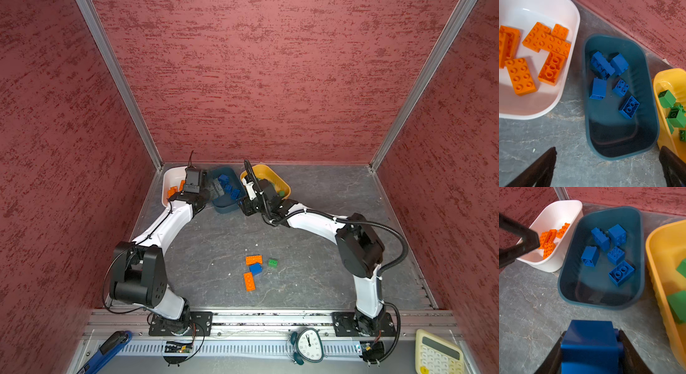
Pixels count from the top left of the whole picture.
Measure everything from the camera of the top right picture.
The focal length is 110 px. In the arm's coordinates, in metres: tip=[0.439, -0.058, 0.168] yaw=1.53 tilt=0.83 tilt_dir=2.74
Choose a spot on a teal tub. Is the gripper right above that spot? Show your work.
Teal tub: at (621, 138)
Spot straight below the gripper: (587, 141)
Error right in the image ≈ 0.097 m
Error up in the image ≈ -0.006 m, after correcting for the viewing angle (in raw pixels, the point is above the landing spot)
Image right, in the arm's axes = (cos(yaw), sin(yaw)) = (cos(1.53), sin(1.53)) = (0.041, 0.999)
Image up, in the arm's axes = (-sin(yaw), cos(yaw)) = (-0.999, 0.041)
Move = error right × image right + error up × image up = 0.097 × (0.041, 0.999) + (-0.006) × (-0.999, 0.041) = (0.010, 0.097) m
Target = tip + move = (0.439, -0.058) + (0.010, 0.097) = (0.449, 0.039) m
Length of the move = √(0.010² + 0.097²) = 0.098 m
Lined up (within 0.02 m)? 0.098 ≥ 0.02, so no
